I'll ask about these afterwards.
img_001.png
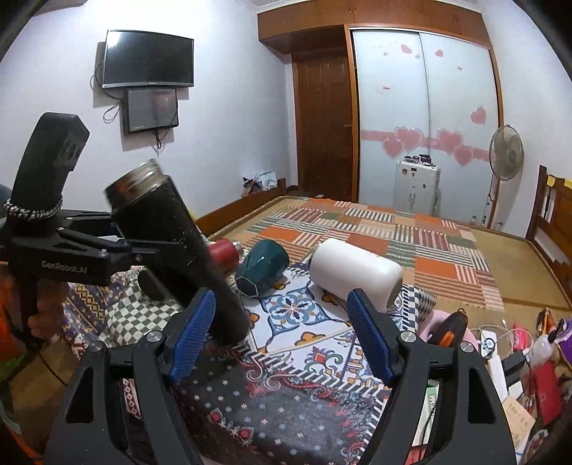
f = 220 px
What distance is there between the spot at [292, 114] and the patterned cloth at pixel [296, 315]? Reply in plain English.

That's roughly 2.96 metres.

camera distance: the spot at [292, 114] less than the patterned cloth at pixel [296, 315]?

No

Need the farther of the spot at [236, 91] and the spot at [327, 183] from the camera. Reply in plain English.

The spot at [327, 183] is more distant.

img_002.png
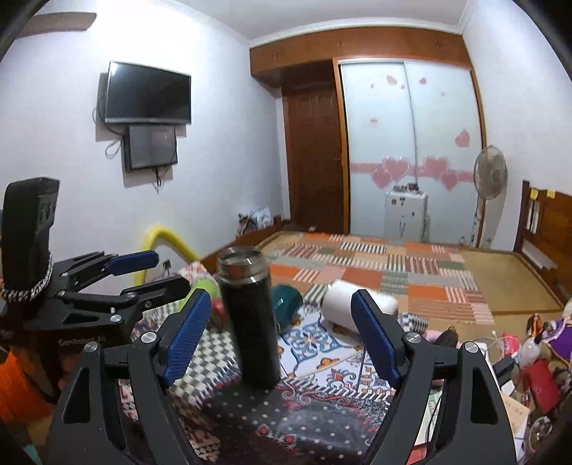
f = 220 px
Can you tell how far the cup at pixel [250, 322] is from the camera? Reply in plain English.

0.24 metres.

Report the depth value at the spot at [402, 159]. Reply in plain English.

Approximately 1.81 metres.

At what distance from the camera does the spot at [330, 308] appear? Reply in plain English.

The spot at [330, 308] sits about 0.39 metres away.

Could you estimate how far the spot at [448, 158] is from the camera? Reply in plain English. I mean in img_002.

It's about 1.56 metres away.

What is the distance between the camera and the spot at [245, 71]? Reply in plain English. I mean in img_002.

About 2.01 metres.

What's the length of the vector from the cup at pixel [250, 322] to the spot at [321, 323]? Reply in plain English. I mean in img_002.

0.23 metres

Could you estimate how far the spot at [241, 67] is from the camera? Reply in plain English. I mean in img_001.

Roughly 1.70 metres from the viewpoint.

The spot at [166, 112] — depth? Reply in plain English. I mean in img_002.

1.19 metres, roughly.

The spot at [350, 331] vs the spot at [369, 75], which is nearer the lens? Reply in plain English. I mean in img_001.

The spot at [350, 331] is in front.

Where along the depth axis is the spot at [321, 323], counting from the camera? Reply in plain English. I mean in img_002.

I'd estimate 0.42 metres.

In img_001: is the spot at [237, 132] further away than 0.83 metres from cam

Yes

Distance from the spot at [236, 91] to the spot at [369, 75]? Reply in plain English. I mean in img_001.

It comes to 1.29 metres.

